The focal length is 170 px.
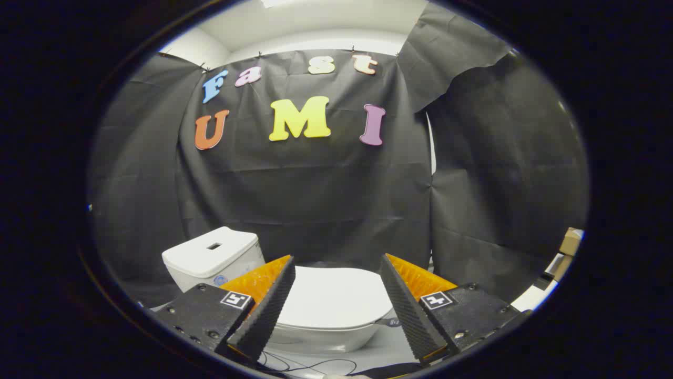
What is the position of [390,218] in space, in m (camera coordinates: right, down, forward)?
(0.330, 0.201, 1.097)

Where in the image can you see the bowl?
[320, 336]

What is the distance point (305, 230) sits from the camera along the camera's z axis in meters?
1.089

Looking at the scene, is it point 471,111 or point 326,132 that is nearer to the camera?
point 471,111

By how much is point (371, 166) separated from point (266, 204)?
2.430 feet

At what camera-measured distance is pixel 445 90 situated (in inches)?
22.97

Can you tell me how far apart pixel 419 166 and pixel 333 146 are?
55.2 centimetres

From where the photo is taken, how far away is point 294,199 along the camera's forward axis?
41.24 inches

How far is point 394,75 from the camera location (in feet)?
2.991

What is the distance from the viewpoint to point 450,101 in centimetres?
60.9

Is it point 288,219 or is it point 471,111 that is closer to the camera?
point 471,111

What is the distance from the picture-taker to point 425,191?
973 millimetres

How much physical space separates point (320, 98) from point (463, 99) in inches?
33.38

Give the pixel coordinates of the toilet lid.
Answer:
(336, 300)

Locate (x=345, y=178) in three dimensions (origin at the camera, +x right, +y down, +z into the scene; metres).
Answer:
(0.027, -0.096, 1.053)

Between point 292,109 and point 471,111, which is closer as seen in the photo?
point 471,111

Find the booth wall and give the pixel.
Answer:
(326, 200)

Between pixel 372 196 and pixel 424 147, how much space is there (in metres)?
0.497

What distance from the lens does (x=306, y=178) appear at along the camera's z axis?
40.64 inches

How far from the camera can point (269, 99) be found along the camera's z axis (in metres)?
0.914
